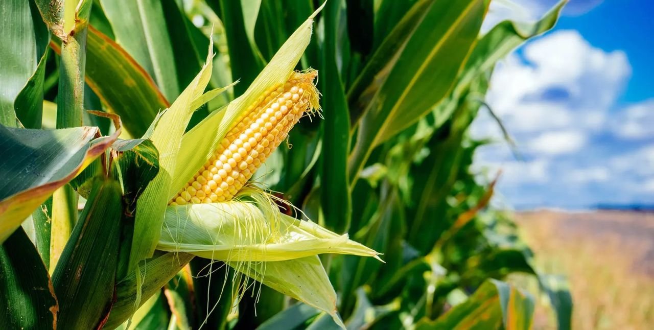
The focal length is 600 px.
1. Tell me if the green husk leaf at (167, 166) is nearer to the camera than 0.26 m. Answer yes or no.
No
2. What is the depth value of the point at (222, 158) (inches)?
21.7 in
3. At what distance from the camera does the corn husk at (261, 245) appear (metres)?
0.526 m
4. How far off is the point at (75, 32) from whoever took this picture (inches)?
21.7 in
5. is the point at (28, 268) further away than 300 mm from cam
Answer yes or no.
Yes
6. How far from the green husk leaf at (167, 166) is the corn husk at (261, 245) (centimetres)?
10.5 cm
